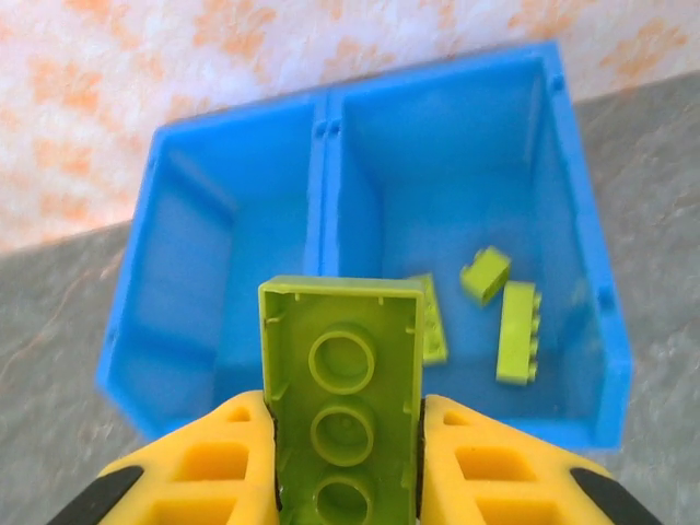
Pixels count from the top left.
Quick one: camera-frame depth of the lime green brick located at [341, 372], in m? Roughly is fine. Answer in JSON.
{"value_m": 0.08}
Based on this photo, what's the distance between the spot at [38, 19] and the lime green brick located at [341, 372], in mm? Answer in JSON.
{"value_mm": 335}
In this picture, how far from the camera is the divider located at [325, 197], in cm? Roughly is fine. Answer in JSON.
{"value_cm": 28}
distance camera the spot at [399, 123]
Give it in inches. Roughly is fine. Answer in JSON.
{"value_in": 13}
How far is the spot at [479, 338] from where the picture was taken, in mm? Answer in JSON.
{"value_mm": 315}
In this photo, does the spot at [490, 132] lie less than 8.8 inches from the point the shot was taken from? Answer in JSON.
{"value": false}
